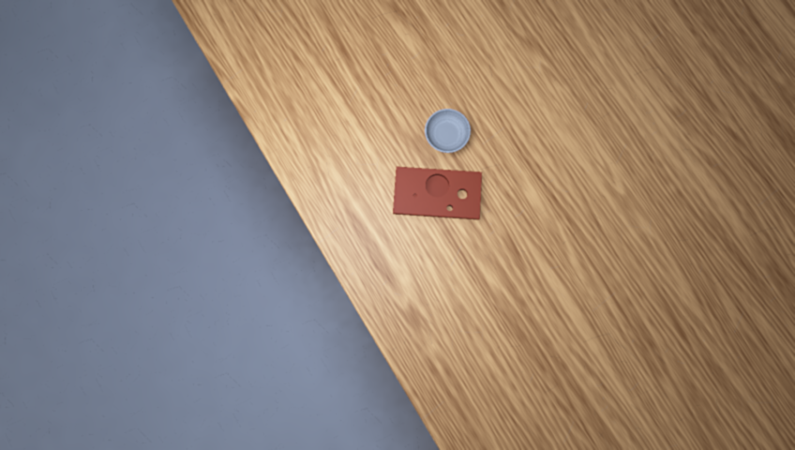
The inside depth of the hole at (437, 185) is 0.01 metres.
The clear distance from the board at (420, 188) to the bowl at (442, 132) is 0.03 metres.
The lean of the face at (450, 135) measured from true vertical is 90 deg.
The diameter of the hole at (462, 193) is 0.02 metres.
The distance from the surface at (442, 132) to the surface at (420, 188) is 0.12 metres.
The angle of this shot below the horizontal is 81 deg.
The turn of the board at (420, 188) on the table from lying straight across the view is 4 deg.
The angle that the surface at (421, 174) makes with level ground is 1 deg.
